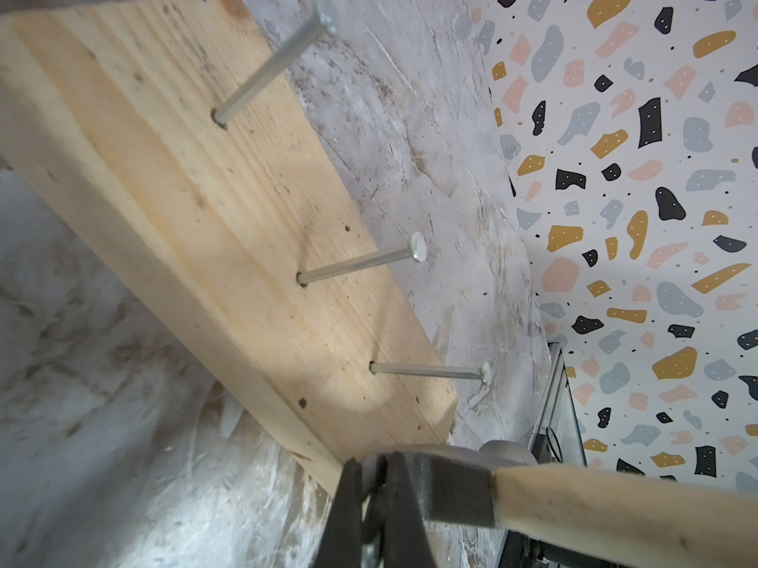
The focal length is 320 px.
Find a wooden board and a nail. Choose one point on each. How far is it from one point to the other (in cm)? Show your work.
Wooden board: pixel (208, 209), depth ~ 8.9 cm
Nail: pixel (322, 22), depth ~ 6.3 cm
Gap across the image ~ 4.5 cm
Depth gap = 8.9 - 6.3 = 2.6 cm
Straight-line distance = sqrt(gap across the image**2 + depth gap**2) = sqrt(4.5**2 + 2.6**2) = 5.2 cm
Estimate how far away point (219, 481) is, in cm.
11.9
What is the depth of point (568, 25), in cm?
43.4
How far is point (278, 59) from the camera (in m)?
0.073
